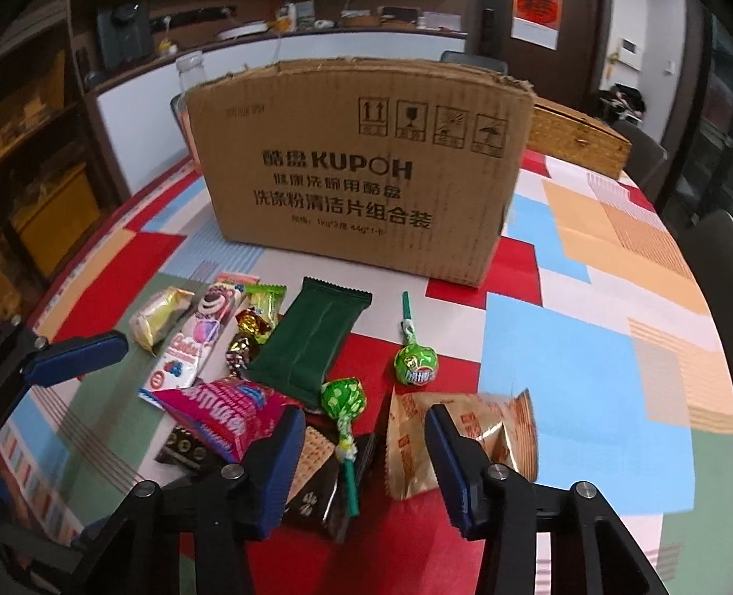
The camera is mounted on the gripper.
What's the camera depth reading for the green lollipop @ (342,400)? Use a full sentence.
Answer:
The green lollipop @ (342,400) appears at a camera distance of 15.2 centimeters.
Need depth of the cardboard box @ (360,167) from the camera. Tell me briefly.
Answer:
The cardboard box @ (360,167) sits 18.2 centimeters from the camera.
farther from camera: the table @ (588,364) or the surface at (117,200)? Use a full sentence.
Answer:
Comparing how far the table @ (588,364) and the surface at (117,200) are from the camera, the farther is the surface at (117,200).
